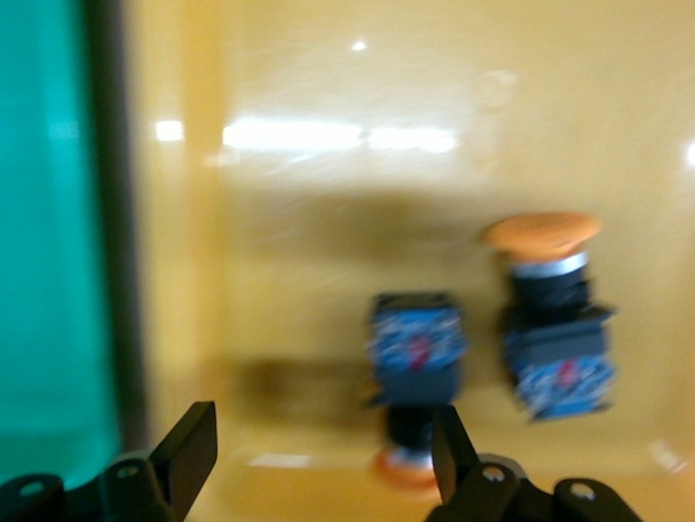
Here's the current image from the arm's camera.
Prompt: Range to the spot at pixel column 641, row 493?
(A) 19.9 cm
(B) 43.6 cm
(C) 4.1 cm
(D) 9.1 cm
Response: A

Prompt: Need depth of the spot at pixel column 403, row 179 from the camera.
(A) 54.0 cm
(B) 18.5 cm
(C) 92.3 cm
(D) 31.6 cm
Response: B

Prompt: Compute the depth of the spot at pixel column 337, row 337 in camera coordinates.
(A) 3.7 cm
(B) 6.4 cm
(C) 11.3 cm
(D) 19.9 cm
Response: D

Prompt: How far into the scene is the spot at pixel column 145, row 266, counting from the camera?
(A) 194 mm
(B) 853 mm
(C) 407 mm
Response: A

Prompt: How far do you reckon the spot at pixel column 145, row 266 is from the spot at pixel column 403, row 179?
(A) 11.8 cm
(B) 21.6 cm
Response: A

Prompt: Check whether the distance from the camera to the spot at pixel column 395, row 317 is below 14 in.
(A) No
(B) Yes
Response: B

